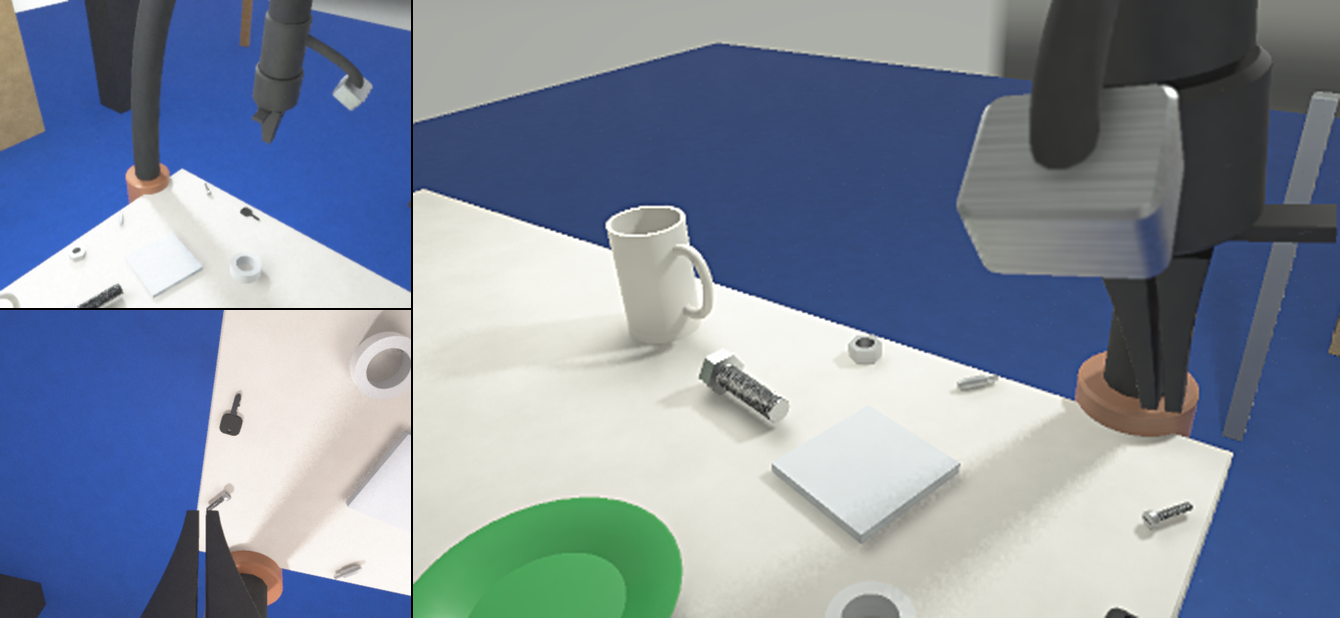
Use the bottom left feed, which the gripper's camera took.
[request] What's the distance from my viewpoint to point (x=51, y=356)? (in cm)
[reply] About 126.8 centimetres from the camera.
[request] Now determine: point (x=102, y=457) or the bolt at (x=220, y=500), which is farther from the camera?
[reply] Point (x=102, y=457) is the more distant one.
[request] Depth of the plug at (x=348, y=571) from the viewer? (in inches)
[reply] Roughly 15.3 inches from the viewpoint.
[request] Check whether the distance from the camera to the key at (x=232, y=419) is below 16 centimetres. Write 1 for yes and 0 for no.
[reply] 0
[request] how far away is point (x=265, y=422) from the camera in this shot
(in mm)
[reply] 317 millimetres, roughly.
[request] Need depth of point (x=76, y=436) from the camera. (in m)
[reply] Approximately 1.447 metres.
